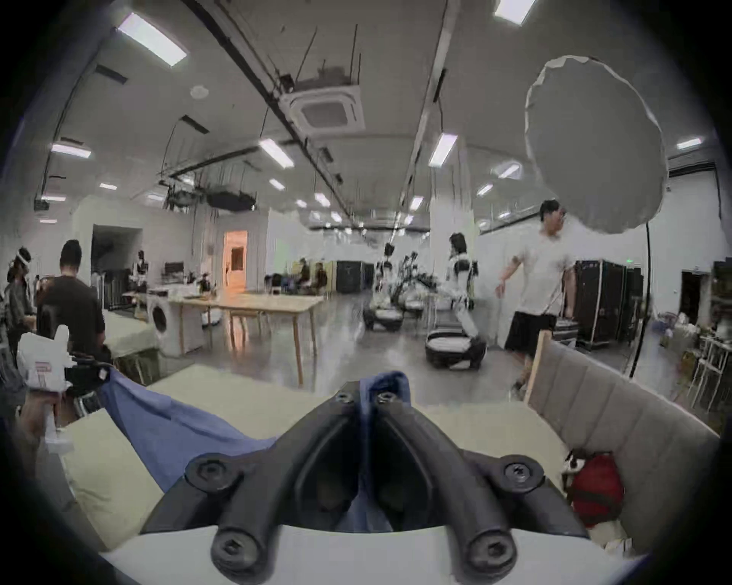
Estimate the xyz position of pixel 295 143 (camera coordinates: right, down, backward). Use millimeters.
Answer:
(-1432, -3038, -3577)

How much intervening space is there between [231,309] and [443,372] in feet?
7.509

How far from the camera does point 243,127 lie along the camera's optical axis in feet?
12.446

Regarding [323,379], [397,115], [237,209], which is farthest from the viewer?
[237,209]

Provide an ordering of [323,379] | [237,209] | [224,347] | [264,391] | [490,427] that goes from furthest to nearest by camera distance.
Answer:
1. [237,209]
2. [224,347]
3. [323,379]
4. [264,391]
5. [490,427]

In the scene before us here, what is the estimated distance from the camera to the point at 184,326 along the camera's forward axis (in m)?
2.014

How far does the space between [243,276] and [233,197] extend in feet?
8.921

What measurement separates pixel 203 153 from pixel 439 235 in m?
7.621

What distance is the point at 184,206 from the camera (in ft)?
18.075

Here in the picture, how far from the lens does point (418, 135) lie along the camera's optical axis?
3.931 metres

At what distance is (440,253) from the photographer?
18.268ft

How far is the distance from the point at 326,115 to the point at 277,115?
99.3cm

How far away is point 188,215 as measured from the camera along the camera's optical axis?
5724 millimetres

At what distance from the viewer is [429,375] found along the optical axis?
2.152 meters

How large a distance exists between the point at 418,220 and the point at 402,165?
217.3 centimetres

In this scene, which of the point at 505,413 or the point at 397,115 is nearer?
the point at 505,413

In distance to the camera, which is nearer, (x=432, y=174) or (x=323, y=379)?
(x=323, y=379)

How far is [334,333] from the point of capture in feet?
12.050

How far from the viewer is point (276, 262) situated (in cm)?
704.6

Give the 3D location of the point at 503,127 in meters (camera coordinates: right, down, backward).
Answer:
(3.523, -4.251, -3.728)

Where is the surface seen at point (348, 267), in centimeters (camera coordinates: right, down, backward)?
(-62.8, -91.8, -775.5)

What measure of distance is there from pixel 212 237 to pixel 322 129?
6212mm

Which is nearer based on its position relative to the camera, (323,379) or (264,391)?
(264,391)
